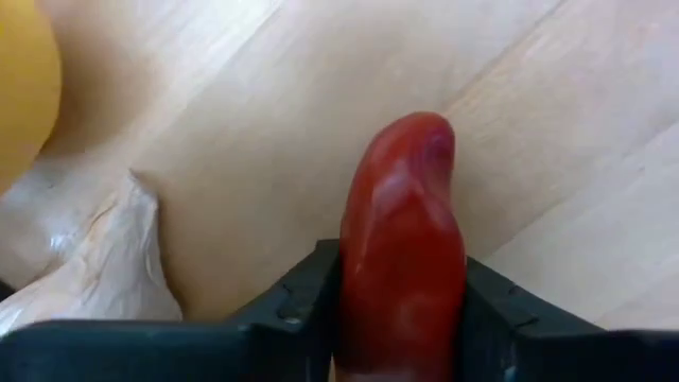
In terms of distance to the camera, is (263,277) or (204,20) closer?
(204,20)

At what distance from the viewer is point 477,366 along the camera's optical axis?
0.218ft

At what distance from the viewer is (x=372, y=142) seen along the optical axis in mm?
84

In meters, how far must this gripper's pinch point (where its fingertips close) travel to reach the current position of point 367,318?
0.032

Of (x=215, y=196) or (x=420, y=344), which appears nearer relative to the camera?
(x=420, y=344)

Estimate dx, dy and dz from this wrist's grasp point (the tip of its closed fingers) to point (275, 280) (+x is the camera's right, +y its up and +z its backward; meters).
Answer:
(-0.032, -0.009, -0.001)

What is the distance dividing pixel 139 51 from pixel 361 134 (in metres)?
0.059

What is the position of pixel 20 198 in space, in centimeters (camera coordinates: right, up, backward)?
(-9.5, -0.1, -10.0)

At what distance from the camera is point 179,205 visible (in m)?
0.101

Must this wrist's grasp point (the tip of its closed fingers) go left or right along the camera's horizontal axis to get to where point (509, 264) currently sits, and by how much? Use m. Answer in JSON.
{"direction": "right", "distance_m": 0.043}

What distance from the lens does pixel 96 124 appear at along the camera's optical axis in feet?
0.300

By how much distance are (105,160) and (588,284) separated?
0.500 ft

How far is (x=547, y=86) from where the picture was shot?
3.42 inches

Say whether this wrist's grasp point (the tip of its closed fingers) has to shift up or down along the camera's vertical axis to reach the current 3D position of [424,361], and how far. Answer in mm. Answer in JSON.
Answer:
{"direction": "down", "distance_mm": 19}

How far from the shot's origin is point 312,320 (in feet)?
0.204

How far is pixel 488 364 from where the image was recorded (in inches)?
2.45

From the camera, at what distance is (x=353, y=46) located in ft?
0.275

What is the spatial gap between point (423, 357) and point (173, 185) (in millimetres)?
80

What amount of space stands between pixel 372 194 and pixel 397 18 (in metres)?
0.043

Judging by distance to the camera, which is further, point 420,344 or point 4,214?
point 4,214

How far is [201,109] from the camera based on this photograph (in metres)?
0.090

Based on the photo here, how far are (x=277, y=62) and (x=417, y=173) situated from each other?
0.044 m

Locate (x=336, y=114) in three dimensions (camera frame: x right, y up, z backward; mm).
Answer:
(-2, 21, -90)

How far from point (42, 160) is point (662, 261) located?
188 millimetres

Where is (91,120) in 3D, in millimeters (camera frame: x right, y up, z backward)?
(-67, 20, -91)
